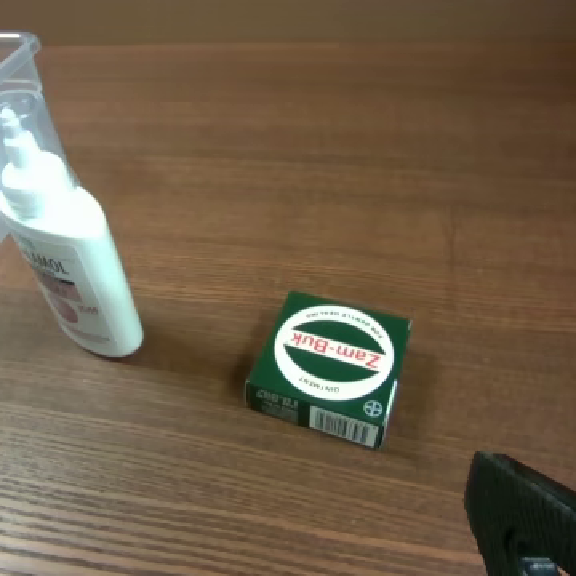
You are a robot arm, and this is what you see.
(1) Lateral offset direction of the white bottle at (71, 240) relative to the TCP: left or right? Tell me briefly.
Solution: Pretty sure it's left.
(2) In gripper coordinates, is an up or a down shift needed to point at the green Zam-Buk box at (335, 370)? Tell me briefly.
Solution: It's down in the gripper's frame.
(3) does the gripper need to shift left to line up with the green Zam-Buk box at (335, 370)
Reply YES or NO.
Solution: NO
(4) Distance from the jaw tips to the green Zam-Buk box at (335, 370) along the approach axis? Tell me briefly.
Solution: Around 132mm to go.
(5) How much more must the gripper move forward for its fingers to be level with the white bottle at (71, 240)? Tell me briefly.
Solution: Approx. 136mm.
